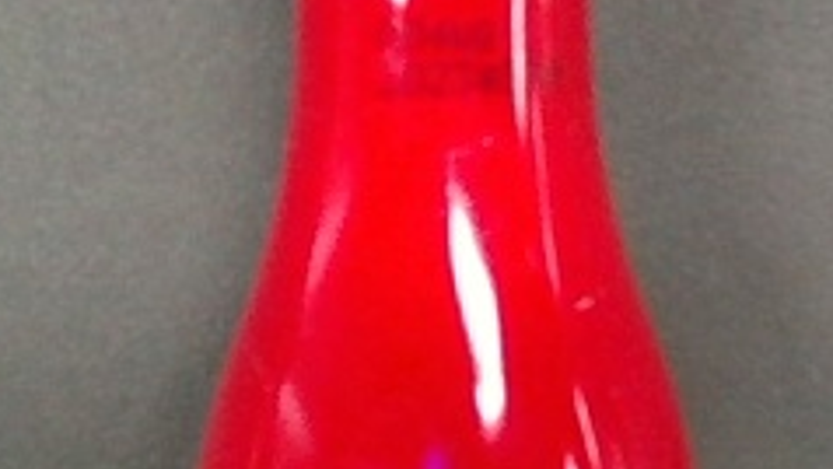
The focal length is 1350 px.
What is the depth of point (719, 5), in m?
0.153
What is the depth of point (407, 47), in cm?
11.4
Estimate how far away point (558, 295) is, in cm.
11.6
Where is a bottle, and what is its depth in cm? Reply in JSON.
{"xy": [446, 432], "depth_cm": 11.1}
